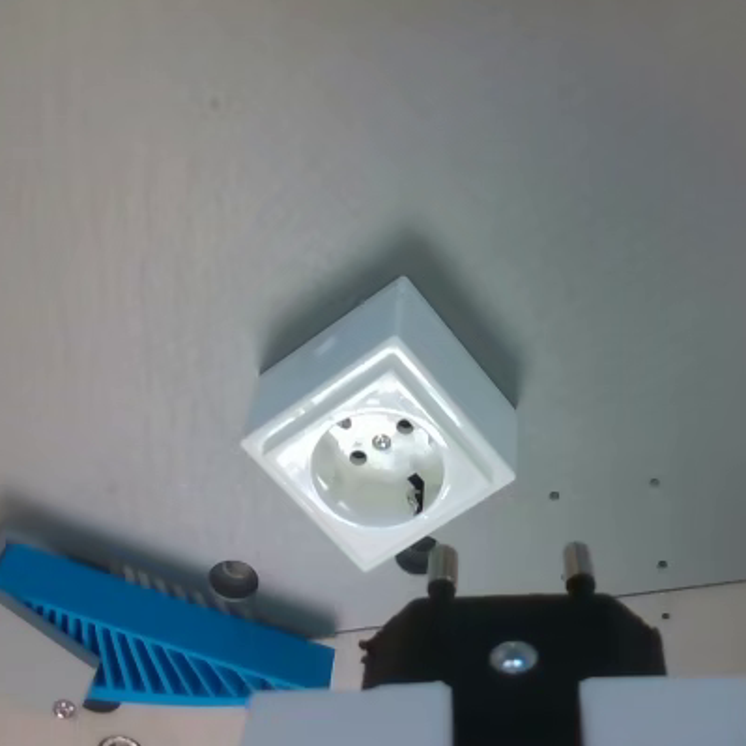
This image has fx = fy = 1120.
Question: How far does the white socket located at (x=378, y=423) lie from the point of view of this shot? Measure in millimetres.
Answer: Somewhere near 352 millimetres.

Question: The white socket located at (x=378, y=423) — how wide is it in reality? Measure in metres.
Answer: That'd be about 0.074 metres.

